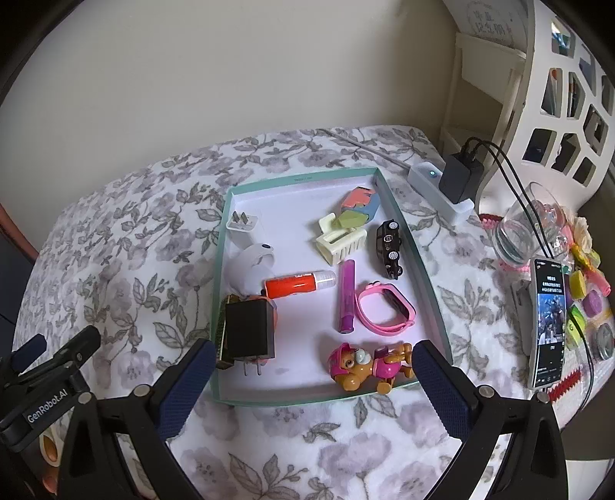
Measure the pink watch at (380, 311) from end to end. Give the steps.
Real span ≈ 5.0 cm
Edge pixels: (365, 326), (401, 293)
Span in the image = √((401 − 365)² + (326 − 293)²) = 49 px
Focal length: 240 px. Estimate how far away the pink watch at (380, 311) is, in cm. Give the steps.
Depth = focal length × real span ÷ span in the image = 240 × 5.0 ÷ 49 = 24.5 cm
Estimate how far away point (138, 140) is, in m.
0.44
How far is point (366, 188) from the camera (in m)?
0.35
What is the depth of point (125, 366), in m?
0.23
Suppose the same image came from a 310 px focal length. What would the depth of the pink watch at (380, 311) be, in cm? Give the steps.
Depth = focal length × real span ÷ span in the image = 310 × 5.0 ÷ 49 = 31.6 cm
